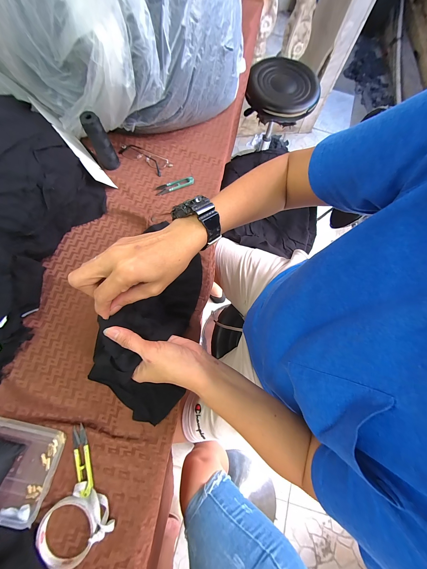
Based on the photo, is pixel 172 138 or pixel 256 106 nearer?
pixel 172 138

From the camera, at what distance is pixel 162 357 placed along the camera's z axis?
0.239 meters

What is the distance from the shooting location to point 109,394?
38.0 cm

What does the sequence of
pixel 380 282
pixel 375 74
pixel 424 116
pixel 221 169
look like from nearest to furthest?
pixel 424 116 → pixel 380 282 → pixel 221 169 → pixel 375 74

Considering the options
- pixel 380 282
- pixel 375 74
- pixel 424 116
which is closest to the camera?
pixel 424 116

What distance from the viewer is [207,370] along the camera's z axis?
0.822 feet

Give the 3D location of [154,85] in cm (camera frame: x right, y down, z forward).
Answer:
(-11.4, -38.3, 38.9)

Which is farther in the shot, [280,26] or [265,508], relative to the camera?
[280,26]

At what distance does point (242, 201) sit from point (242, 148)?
4.356 feet

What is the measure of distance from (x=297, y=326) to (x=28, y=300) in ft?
1.590

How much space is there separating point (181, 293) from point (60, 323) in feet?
0.825

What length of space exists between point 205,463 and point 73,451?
1.170ft

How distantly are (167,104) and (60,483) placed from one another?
0.734 metres

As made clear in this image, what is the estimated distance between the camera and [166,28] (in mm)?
351

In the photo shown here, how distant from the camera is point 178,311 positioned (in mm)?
422

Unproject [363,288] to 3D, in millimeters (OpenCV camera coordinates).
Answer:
(169, 4, 227)

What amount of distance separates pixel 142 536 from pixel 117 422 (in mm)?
166

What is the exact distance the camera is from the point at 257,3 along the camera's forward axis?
2.217 feet

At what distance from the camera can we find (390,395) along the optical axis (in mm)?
182

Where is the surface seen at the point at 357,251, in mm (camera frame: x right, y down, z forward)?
(157, -37, 221)

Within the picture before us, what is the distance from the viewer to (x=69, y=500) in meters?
0.321

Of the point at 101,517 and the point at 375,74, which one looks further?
the point at 375,74

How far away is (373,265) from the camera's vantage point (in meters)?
0.215
